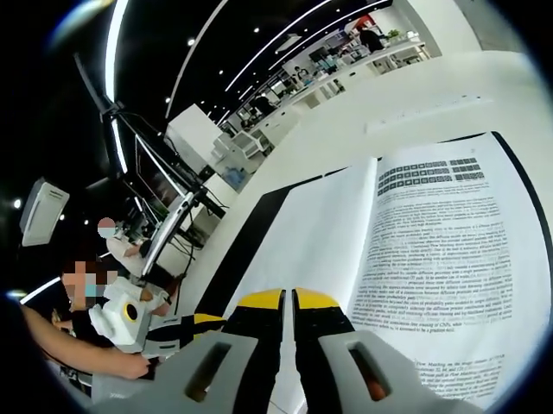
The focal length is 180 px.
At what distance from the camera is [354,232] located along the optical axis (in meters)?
0.174

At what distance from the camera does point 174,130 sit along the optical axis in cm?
353.0

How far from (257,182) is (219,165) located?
12.688 ft

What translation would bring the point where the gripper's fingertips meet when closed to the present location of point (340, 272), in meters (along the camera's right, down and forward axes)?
(0.047, -0.005, 0.029)

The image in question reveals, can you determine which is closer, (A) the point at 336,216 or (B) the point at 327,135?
(A) the point at 336,216

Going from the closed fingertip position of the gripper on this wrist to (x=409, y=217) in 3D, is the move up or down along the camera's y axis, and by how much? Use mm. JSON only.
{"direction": "up", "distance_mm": 56}

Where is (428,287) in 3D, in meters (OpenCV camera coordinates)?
(0.100, 0.053, 0.089)

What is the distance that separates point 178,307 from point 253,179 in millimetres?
474

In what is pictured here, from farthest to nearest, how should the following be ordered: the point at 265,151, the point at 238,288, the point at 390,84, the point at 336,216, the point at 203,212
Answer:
1. the point at 265,151
2. the point at 203,212
3. the point at 390,84
4. the point at 238,288
5. the point at 336,216

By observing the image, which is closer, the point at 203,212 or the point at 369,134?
the point at 369,134

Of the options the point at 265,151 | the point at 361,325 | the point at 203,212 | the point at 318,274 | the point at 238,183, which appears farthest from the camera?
the point at 238,183

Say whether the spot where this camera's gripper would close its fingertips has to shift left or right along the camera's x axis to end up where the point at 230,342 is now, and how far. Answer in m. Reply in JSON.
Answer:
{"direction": "left", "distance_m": 0.024}

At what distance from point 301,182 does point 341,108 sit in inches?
16.06

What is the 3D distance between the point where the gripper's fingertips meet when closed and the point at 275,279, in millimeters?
92

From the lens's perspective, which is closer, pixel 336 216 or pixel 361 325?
pixel 361 325

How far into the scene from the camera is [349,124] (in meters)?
0.403

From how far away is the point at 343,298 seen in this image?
133mm

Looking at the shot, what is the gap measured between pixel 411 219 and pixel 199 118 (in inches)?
197.87

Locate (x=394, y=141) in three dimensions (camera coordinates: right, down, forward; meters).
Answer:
(0.178, -0.113, 0.239)

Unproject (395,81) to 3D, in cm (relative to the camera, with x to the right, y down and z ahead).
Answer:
(38.2, -44.6, 41.7)

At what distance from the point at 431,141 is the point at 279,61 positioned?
6083 mm

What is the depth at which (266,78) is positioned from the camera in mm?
4511

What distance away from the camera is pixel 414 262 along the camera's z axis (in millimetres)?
109

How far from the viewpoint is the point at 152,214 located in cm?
113.9

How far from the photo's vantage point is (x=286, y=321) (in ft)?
0.510

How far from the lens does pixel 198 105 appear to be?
13.476 ft

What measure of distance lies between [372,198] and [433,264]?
0.103 meters
